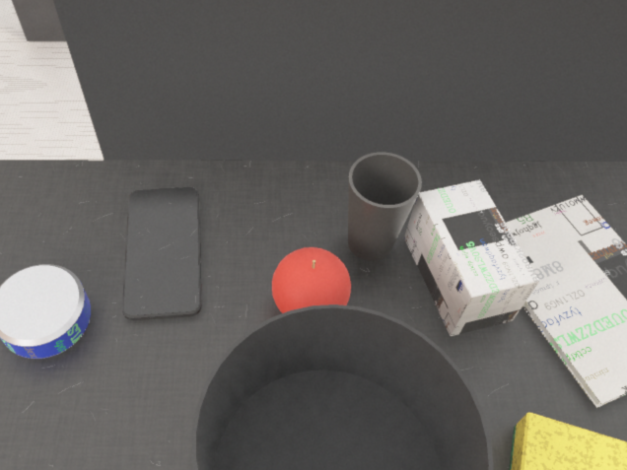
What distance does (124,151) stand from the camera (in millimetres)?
1176

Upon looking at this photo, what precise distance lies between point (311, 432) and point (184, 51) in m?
0.683

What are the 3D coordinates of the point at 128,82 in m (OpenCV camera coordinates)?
(-0.311, -0.258, 1.039)

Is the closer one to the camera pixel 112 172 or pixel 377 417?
pixel 377 417

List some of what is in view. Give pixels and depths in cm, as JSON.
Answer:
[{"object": "box", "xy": [468, 257], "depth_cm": 56.1}, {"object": "can", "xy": [40, 310], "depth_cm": 54.8}, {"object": "cup", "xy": [383, 188], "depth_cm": 62.3}]

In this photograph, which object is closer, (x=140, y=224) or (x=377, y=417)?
(x=377, y=417)

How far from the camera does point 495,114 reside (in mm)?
1145

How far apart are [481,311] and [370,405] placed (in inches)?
5.09

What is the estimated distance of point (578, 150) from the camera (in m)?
1.232

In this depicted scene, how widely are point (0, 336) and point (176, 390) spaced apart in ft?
0.534

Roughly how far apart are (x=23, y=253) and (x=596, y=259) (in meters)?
0.577

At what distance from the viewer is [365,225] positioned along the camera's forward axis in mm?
588

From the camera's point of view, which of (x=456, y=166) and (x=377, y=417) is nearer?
(x=377, y=417)

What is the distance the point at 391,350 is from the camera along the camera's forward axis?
1.666 feet

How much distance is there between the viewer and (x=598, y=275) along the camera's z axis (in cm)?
63.7

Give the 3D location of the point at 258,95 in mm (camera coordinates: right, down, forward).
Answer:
(-94, -241, 1078)

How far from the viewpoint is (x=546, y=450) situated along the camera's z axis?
20.02 inches

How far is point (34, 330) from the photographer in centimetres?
53.7
